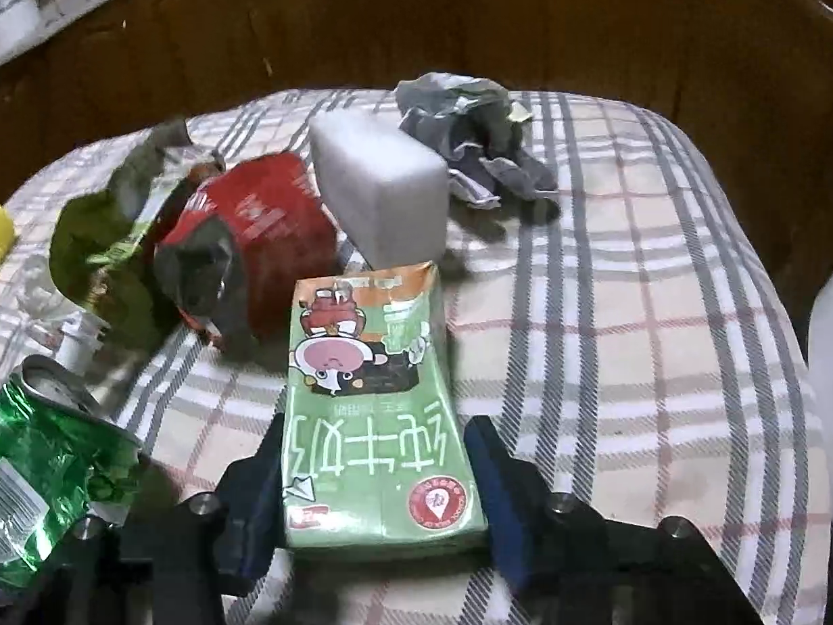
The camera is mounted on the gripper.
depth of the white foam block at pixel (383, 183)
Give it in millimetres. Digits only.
130
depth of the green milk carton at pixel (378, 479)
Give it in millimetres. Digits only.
90
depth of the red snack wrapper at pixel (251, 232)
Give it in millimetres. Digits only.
124
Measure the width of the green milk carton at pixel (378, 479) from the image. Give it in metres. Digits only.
0.041
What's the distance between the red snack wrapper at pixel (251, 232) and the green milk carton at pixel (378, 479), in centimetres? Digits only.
8.2
